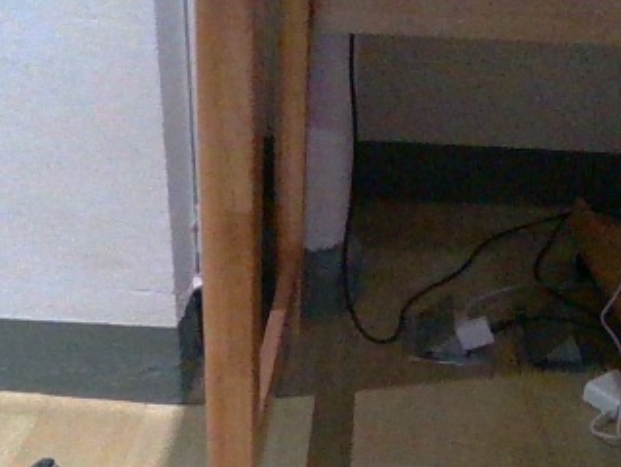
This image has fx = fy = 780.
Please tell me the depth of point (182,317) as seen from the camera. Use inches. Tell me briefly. I'd estimate 36.2 inches.
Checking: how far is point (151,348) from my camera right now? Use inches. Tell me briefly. Approximately 36.3 inches.
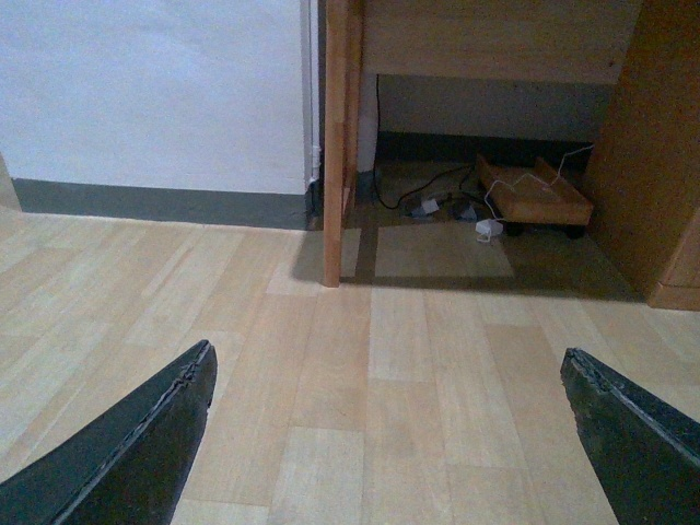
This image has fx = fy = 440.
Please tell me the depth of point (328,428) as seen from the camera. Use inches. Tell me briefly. I'd estimate 27.2 inches.
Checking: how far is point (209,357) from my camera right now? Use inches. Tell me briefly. Approximately 3.7 inches.
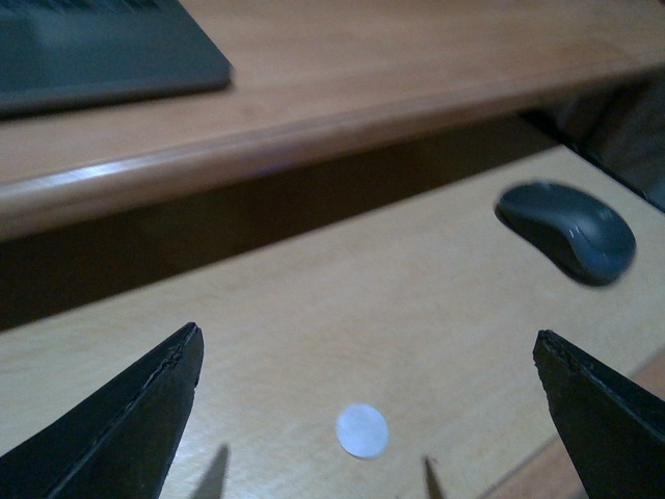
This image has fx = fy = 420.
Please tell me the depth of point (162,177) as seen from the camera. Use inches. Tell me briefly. I'd estimate 6.8 inches.
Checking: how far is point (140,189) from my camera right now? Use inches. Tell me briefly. Approximately 6.7 inches.
